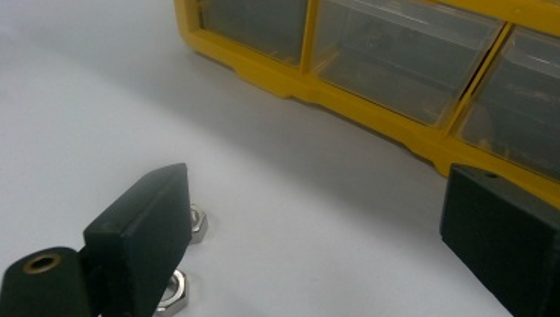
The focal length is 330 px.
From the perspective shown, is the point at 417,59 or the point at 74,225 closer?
the point at 74,225

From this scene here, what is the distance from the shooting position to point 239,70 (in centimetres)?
30.2

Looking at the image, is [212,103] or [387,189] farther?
[212,103]

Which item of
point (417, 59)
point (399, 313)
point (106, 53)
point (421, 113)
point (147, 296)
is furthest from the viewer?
point (106, 53)

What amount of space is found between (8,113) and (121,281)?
266mm

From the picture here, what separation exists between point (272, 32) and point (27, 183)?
207mm

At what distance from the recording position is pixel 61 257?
0.204ft

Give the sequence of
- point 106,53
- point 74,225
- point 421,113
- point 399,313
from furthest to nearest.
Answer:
point 106,53 > point 421,113 > point 74,225 > point 399,313

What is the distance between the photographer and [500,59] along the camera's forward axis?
188mm

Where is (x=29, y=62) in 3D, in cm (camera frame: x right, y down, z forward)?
(-22.9, -8.8, 30.3)

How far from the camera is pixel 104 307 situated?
67 millimetres

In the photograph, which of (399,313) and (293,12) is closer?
(399,313)

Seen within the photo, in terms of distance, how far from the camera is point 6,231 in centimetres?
18.8

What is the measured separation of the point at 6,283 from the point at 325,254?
0.159 metres

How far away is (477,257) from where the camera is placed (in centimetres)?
8.3

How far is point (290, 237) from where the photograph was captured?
0.651ft

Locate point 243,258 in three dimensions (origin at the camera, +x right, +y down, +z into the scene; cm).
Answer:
(-2.1, 5.8, 18.7)

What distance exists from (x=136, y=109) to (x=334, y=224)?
0.604ft

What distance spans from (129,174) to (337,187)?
143mm

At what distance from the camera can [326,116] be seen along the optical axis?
0.279 m

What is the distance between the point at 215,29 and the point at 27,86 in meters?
0.167

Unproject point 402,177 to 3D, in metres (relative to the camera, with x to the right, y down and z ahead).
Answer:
(0.090, 0.014, 0.238)

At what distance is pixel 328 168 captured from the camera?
0.787ft
